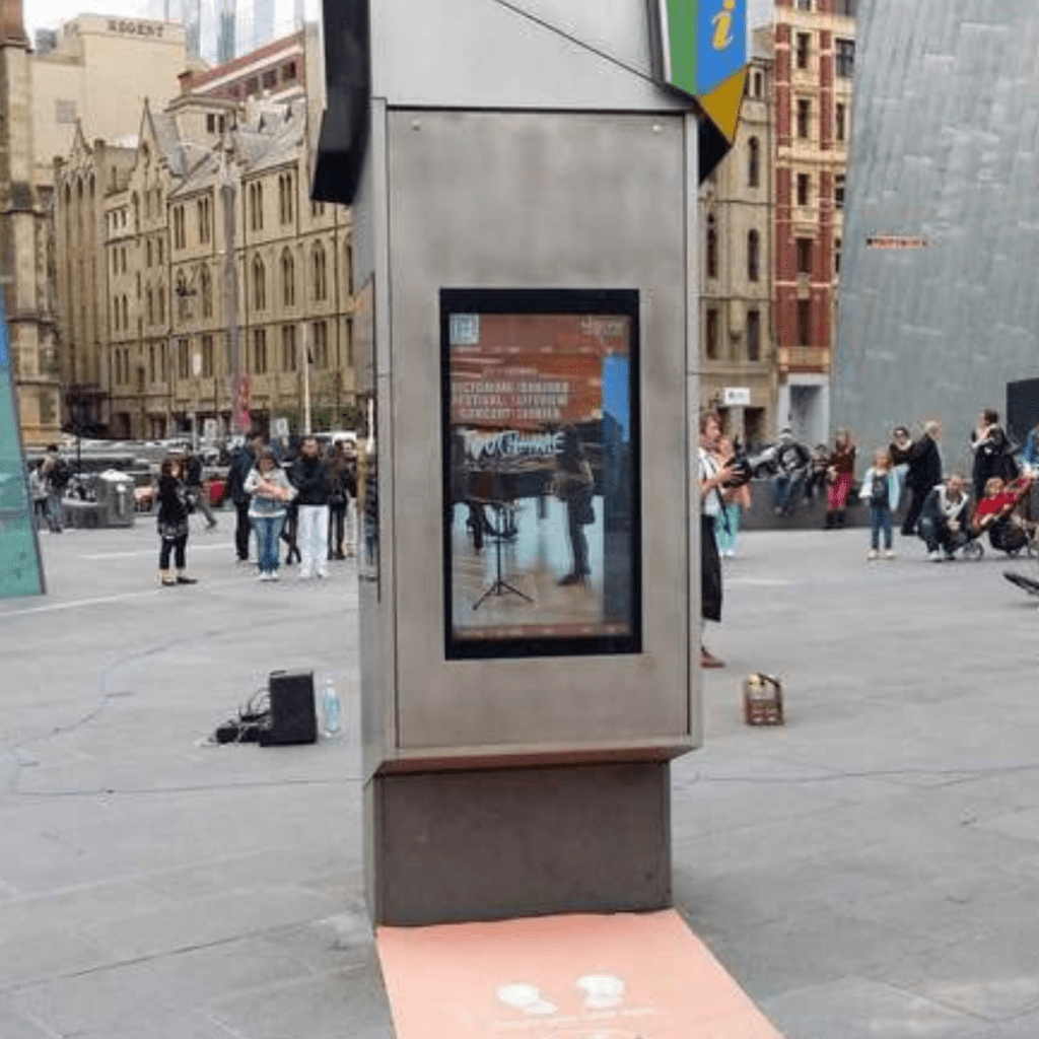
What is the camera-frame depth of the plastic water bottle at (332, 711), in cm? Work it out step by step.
Edges: (330, 676), (330, 738)
Physical size parallel to the image plane ~ 35.6 cm
Apparent size = 738 - 676 = 62 px
Focal length ~ 1700 px
Distance from the camera = focal length * physical size / apparent size = 1700 * 35.6 / 62 = 976.1 cm
